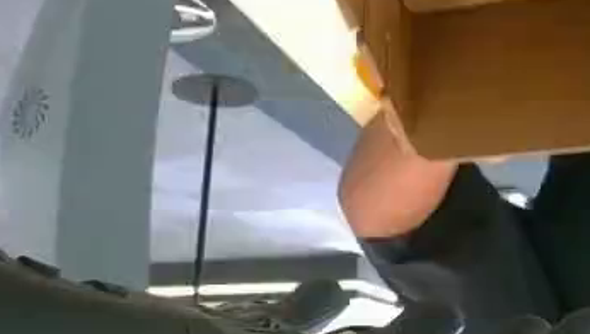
How far away from the viewer does point column 442, row 45 sit?

29.7 cm

Looking at this photo, what's the depth of point column 449, row 143?

28.2 cm

For this image, determine the depth of point column 578, row 101.

26.7 cm

Can you estimate how far point column 430, row 99 is from point column 442, row 45?

2.4 cm

I'd like the distance from the camera to point column 430, row 99.

29.1 cm

Work out how far point column 449, row 143 is from point column 578, row 101.

5.2 cm

